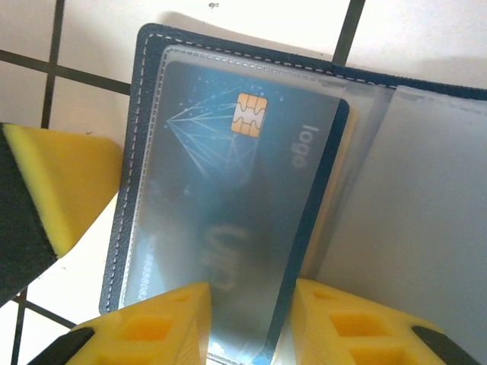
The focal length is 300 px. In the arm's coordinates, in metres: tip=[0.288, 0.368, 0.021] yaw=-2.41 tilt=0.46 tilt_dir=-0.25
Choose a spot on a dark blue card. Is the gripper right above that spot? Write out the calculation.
Dark blue card: at (228, 205)
Going straight down, the gripper lands at: (249, 296)
Gap right in the image ≈ -0.005 m
Gap up in the image ≈ 0.029 m
Image right, in the arm's axes = (cos(yaw), sin(yaw)) = (cos(-2.41), sin(-2.41)) = (-0.744, -0.668)
Image up, in the arm's axes = (-sin(yaw), cos(yaw)) = (0.668, -0.744)
Move = gap right × image right + gap up × image up = -0.005 × (-0.744, -0.668) + 0.029 × (0.668, -0.744) = (0.023, -0.018) m
Goal = tip + move = (0.288, 0.368) + (0.023, -0.018) = (0.311, 0.350) m
Distance to move = √(0.023² + (-0.018)²) = 0.029 m
Lined up (within 0.02 m)? 0.029 ≥ 0.02, so no
